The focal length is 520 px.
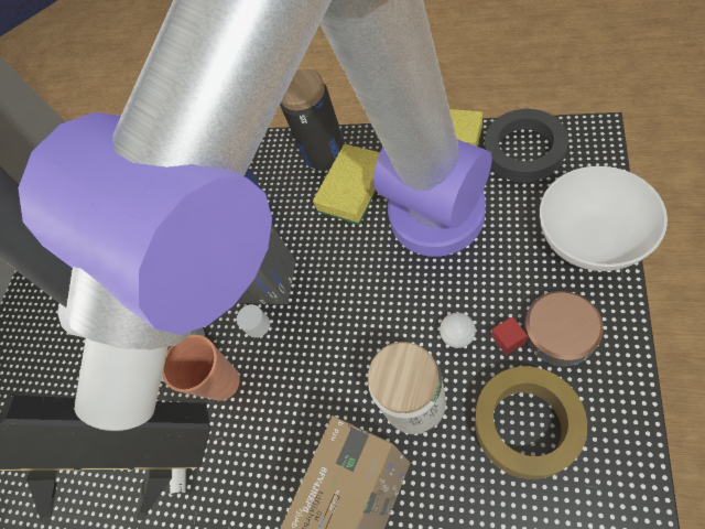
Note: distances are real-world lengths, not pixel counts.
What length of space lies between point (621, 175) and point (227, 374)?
55.1cm

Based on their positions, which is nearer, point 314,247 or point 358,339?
point 358,339

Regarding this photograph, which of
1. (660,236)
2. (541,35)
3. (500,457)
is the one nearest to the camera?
(500,457)

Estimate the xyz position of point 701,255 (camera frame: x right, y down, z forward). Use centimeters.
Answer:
(98.8, -2.7, 147.0)

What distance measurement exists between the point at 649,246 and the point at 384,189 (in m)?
0.323

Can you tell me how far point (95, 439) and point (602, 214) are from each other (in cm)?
63.2

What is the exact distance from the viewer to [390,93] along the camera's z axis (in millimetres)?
425

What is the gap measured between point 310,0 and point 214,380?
451 mm

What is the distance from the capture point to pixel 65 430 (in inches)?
13.36

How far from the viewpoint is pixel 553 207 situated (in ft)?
2.229

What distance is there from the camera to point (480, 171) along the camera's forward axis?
0.624m

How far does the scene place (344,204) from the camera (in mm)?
741

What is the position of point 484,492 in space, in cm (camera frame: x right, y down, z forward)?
(14.5, 25.1, 57.2)

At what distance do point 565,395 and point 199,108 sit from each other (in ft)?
1.549

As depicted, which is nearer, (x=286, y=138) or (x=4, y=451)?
(x=4, y=451)

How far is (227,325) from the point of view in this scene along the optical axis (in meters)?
0.727

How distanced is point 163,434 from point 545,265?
50.8 centimetres

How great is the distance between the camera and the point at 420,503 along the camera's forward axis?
58.0 cm

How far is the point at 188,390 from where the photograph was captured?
1.940ft

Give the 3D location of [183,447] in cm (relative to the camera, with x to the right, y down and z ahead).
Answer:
(-12.2, 13.3, 37.5)

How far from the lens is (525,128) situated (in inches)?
30.41

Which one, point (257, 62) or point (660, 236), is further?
point (660, 236)

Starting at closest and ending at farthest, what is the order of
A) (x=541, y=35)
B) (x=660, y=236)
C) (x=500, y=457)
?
(x=500, y=457) < (x=660, y=236) < (x=541, y=35)
